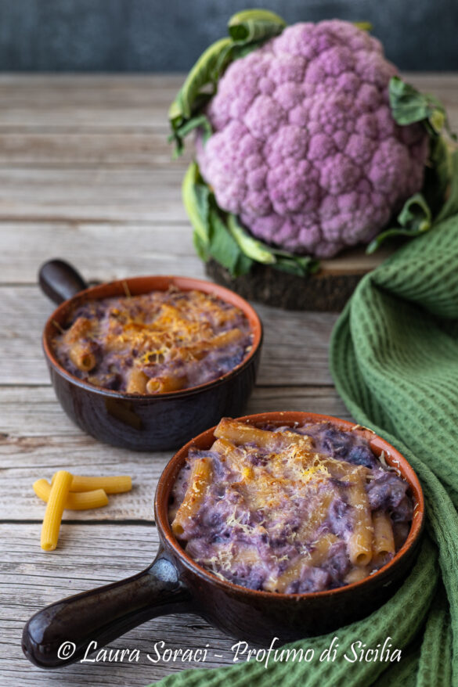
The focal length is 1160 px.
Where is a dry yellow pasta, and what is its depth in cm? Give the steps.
Pixel: (55, 510)
Endpoints: (45, 550), (64, 470)
Size in the image = √((64 − 45)² + (550 − 470)²) = 82 px
True size ≈ 4.3 cm
Distance = focal length × true size / size in the image = 1160 × 4.3 / 82 = 60.8 cm
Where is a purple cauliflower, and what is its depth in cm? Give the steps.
Pixel: (312, 142)
Endpoints: (301, 24), (324, 257)
Size in the image = √((324 − 301)² + (257 − 24)²) = 234 px
True size ≈ 15.6 cm
Distance = focal length × true size / size in the image = 1160 × 15.6 / 234 = 77.3 cm
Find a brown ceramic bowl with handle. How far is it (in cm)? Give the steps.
Pixel: (214, 591)
Endpoints: (23, 638), (423, 519)
Size in the image = √((423 − 23)² + (638 − 519)²) = 417 px
True size ≈ 18.7 cm
Distance = focal length × true size / size in the image = 1160 × 18.7 / 417 = 52.0 cm
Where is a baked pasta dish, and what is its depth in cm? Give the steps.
Pixel: (289, 508)
Endpoints: (171, 501), (411, 515)
Size in the image = √((411 − 171)² + (515 − 501)²) = 240 px
True size ≈ 11.3 cm
Distance = focal length × true size / size in the image = 1160 × 11.3 / 240 = 54.6 cm
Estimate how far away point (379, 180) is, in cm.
76.6
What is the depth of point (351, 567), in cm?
52.5
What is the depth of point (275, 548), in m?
0.526
